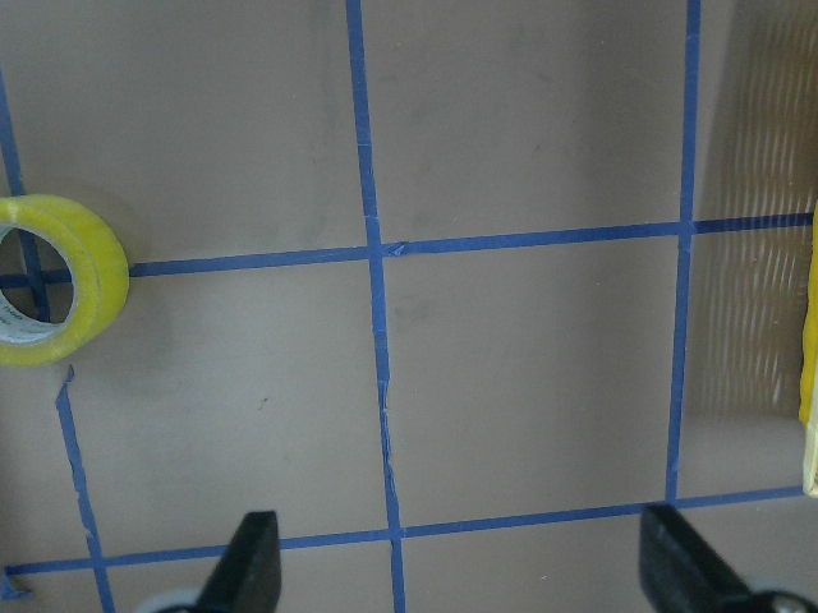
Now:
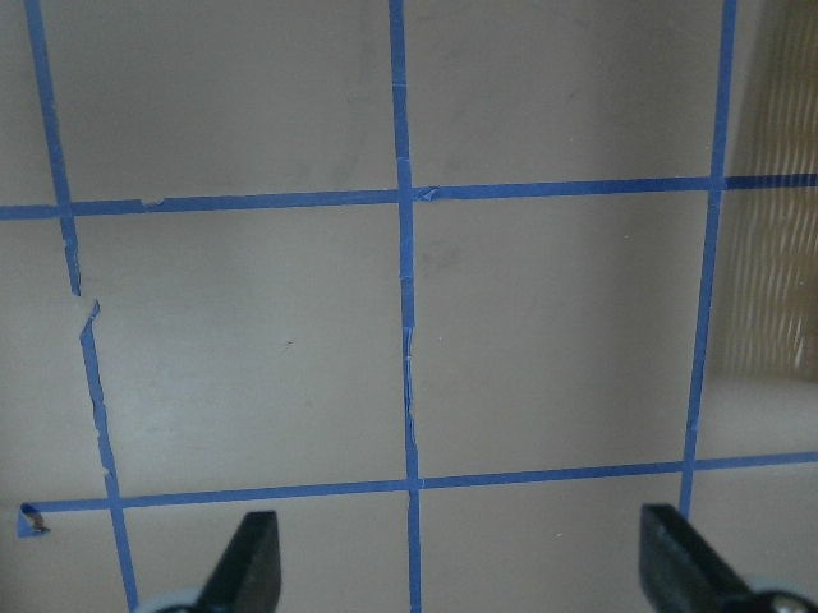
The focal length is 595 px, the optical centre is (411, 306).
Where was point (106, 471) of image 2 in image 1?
[88, 532]
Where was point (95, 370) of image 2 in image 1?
[72, 434]
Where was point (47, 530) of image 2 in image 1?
[31, 591]
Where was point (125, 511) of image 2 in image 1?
[108, 570]
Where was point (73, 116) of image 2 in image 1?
[39, 187]
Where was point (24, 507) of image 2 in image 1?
[8, 570]
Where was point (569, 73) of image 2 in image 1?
[533, 126]
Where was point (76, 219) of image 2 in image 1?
[47, 287]
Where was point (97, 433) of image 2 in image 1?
[77, 495]
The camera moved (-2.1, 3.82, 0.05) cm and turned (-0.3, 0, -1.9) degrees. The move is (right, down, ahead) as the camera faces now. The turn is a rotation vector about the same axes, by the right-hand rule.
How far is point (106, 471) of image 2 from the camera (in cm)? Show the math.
Match in image 1: (88, 532)
Lens distortion: small
With the camera's turn undone = (88, 532) rotated by (0.3, 0, 1.9) degrees = (81, 518)
Shift in y = 518 - 471 = 47 px
Pixels from centre = 518 - 306 = 212 px
Depth = (focal length * move down - pixels from centre * move ahead) / shift = (595 * 3.82 - 212 * 0.05) / 47 = (2272.9 - 10.6) / 47 = 2262.3 / 47 = 48.1 cm
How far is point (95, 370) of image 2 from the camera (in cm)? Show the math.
Match in image 1: (72, 434)
Lens distortion: small
With the camera's turn undone = (72, 434) rotated by (0.3, 0, 1.9) degrees = (68, 419)
Shift in y = 419 - 370 = 49 px
Pixels from centre = 419 - 306 = 113 px
Depth = (focal length * move down - pixels from centre * move ahead) / shift = (595 * 3.82 - 113 * 0.05) / 49 = (2272.9 - 5.65) / 49 = 2267.25 / 49 = 46.3 cm
